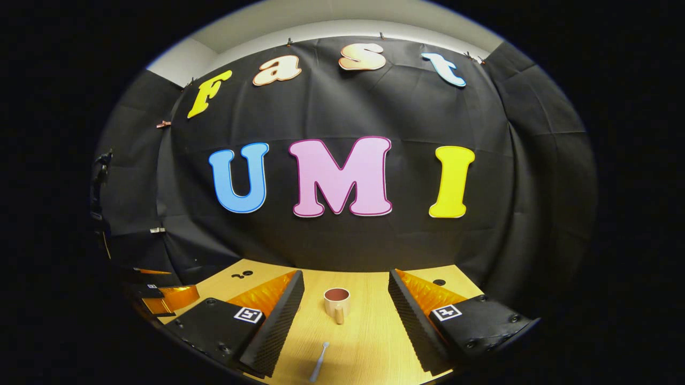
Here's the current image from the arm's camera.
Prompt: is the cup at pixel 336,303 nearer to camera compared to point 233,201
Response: Yes.

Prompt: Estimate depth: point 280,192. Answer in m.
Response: 0.61 m.

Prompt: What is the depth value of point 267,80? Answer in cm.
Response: 52 cm.

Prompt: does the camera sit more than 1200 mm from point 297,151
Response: No.

